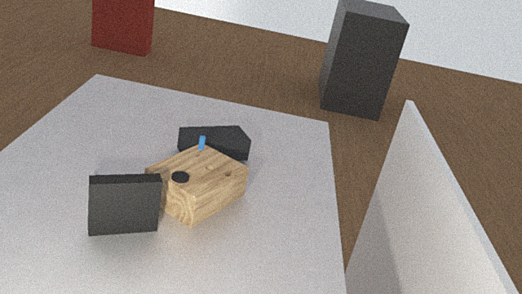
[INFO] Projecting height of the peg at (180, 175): 0.6 centimetres
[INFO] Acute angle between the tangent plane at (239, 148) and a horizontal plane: 90 deg
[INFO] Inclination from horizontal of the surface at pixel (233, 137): 2 deg
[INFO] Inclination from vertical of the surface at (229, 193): 0 deg
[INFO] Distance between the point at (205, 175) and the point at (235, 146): 20.3 centimetres
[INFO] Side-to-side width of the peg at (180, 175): 3.3 centimetres
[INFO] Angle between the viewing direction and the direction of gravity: 63 deg
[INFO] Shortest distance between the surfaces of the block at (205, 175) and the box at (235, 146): 2.4 centimetres
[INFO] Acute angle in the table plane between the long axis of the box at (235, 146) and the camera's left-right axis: 25 deg
